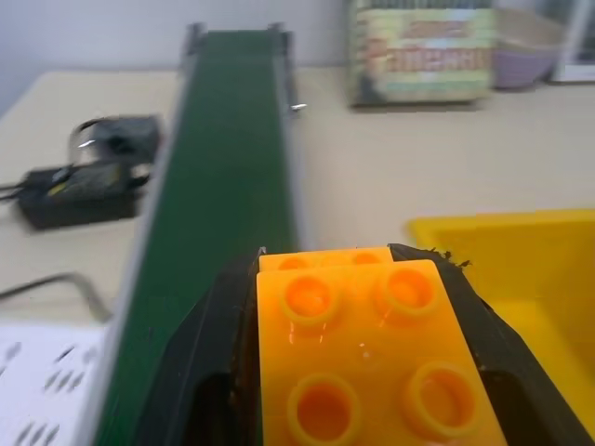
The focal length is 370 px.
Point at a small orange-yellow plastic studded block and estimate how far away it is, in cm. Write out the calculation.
Pixel: (366, 362)
Edges: (261, 361), (469, 352)
Apparent span = √((469 − 261)² + (361 − 352)²) = 208 px
Real span ≈ 3.5 cm
Depth = focal length × real span ÷ apparent span = 370 × 3.5 ÷ 208 = 6.2 cm
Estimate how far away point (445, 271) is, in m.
0.078
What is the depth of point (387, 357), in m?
0.062
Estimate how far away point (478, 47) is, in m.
0.438
